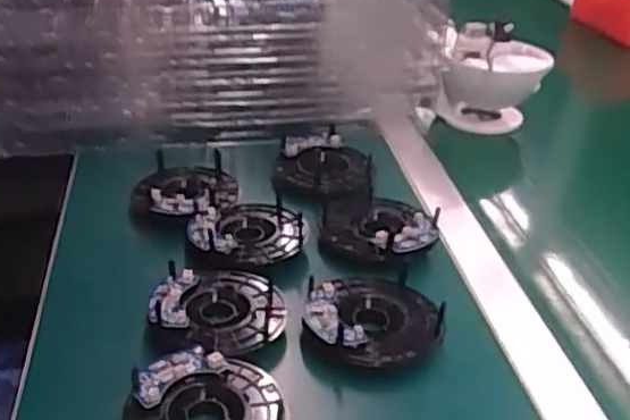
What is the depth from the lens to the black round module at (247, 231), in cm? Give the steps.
Opposite edges: (186, 235), (308, 235)
Actual size across the line of sight: about 10.4 cm
Size in the image = 308 - 186 = 122 px
Focal length: about 700 px
Distance = focal length * actual size / size in the image = 700 * 10.4 / 122 = 59.7 cm
